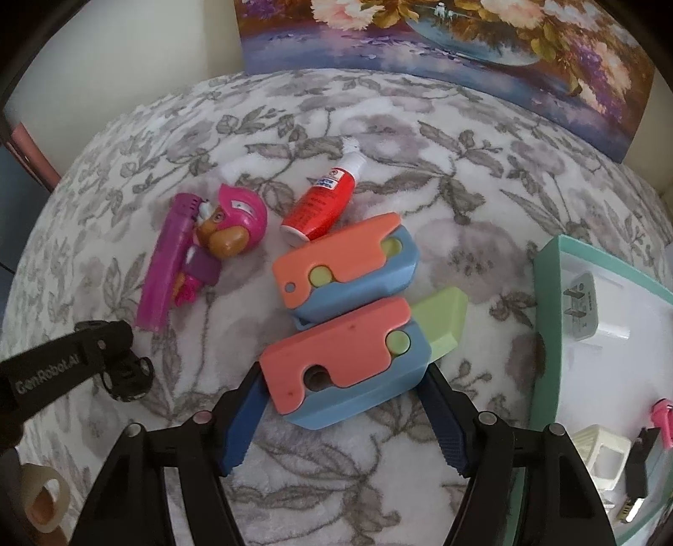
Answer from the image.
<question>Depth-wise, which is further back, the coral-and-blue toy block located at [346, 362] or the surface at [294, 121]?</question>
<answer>The surface at [294, 121]</answer>
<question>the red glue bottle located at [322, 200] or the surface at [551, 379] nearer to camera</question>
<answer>The surface at [551, 379]</answer>
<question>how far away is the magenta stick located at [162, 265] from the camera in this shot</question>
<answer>4.6 inches</answer>
